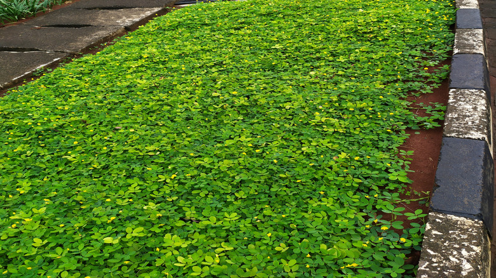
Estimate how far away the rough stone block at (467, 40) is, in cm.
391.0
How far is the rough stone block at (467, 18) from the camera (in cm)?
450.8
